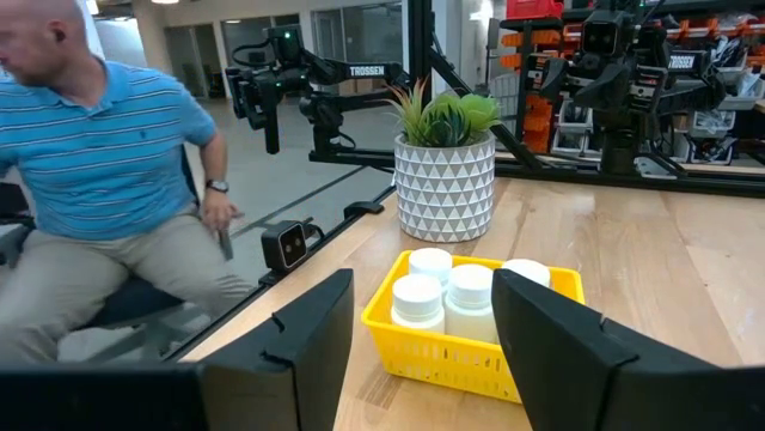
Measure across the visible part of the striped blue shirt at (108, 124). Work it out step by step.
True span ≈ 36.0 cm
Edges: (108, 62), (108, 240)
Span in pixels = 240 - 62 = 178 px
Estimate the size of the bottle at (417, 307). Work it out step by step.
True span ≈ 4.0 cm
Edges: (417, 274), (417, 328)
Span in pixels = 328 - 274 = 54 px
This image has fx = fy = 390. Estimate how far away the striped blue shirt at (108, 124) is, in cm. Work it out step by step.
Distance = focal length * true span / span in pixels = 390 * 36.0 / 178 = 78.9 cm
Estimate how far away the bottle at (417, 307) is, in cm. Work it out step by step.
Distance = focal length * true span / span in pixels = 390 * 4.0 / 54 = 28.9 cm
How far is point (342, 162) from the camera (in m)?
0.919
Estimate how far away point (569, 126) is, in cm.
218.2
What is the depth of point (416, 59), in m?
0.694
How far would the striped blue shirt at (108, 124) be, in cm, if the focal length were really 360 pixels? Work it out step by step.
Distance = focal length * true span / span in pixels = 360 * 36.0 / 178 = 72.8 cm
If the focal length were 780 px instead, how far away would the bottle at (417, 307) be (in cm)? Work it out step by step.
Distance = focal length * true span / span in pixels = 780 * 4.0 / 54 = 57.8 cm
